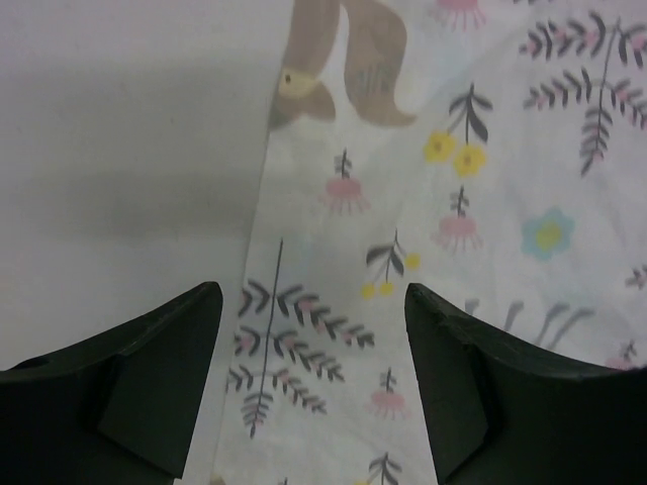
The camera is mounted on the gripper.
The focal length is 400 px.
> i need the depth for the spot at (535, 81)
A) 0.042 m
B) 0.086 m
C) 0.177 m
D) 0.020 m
C
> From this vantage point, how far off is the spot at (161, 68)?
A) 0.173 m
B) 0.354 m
A
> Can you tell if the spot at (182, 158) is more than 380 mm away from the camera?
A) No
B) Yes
A
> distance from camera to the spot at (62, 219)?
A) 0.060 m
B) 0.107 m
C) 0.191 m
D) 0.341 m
C
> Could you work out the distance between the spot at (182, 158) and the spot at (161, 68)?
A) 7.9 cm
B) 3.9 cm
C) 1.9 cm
B
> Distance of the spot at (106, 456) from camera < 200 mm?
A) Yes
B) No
A
